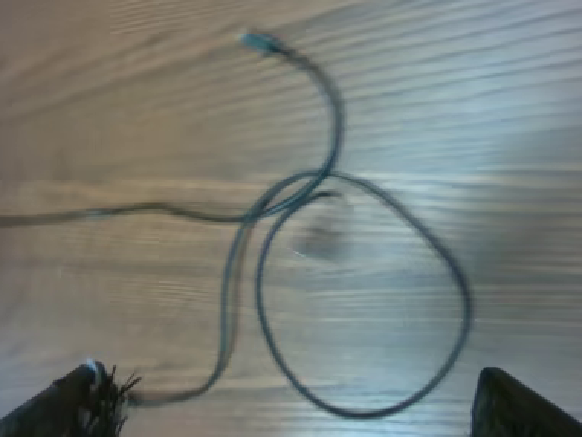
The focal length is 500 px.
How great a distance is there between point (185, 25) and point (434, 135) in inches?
8.65

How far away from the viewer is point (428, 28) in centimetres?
33.3

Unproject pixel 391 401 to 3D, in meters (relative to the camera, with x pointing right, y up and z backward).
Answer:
(0.076, -0.138, -0.374)

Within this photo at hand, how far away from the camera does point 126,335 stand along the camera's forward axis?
46.4 cm

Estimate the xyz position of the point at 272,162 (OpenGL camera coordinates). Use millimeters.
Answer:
(-14, 44, -388)

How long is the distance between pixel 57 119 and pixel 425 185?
0.342m

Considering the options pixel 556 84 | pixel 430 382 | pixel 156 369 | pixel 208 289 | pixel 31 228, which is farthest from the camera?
pixel 31 228

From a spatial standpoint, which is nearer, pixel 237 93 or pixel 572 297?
pixel 572 297

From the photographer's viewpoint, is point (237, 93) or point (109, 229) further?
point (109, 229)

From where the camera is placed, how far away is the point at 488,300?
34.0cm

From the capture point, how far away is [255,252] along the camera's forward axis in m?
0.403

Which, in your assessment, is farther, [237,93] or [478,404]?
[237,93]

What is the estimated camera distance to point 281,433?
41.4 centimetres

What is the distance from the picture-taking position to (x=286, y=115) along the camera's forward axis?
1.243ft

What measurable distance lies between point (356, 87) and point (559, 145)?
141 mm

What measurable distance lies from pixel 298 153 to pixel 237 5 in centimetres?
12.6

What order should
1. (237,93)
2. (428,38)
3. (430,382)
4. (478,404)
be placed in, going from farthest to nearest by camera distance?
(237,93)
(430,382)
(428,38)
(478,404)

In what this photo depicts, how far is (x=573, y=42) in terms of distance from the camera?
302 millimetres

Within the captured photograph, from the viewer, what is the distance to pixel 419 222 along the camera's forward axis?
0.351 metres

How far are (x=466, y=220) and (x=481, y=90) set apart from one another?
88 millimetres

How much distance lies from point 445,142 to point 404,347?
15.2 cm

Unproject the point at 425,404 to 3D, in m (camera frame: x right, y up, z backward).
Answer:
(0.099, -0.137, -0.365)

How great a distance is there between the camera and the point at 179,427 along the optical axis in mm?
453
